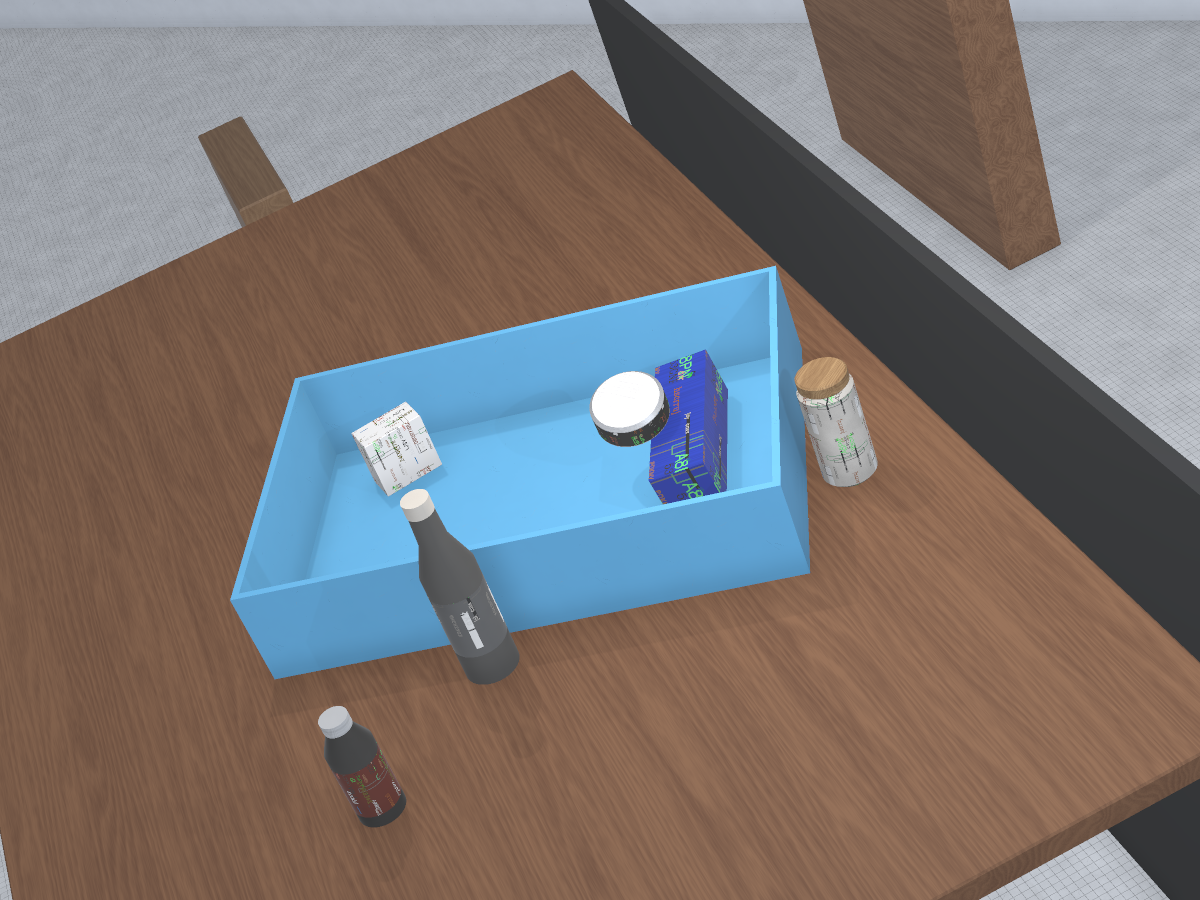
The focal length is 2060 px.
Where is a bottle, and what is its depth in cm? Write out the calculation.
Pixel: (460, 595)
Opposite edges: (428, 598), (481, 573)
Size in the image = √((481 - 428)² + (598 - 573)²) = 59 px
Real size ≈ 5.9 cm
Depth = focal length · real size / size in the image = 2060 · 5.9 / 59 = 206.0 cm
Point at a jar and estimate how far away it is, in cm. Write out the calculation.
Pixel: (835, 422)
Opposite edges: (816, 359), (854, 485)
Size in the image = √((854 - 816)² + (485 - 359)²) = 132 px
Real size ≈ 14.4 cm
Depth = focal length · real size / size in the image = 2060 · 14.4 / 132 = 224.7 cm
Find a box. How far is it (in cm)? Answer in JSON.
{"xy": [691, 431], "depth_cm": 224.1}
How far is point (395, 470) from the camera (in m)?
2.435
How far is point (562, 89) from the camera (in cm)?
315.6
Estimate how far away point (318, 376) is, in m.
2.479
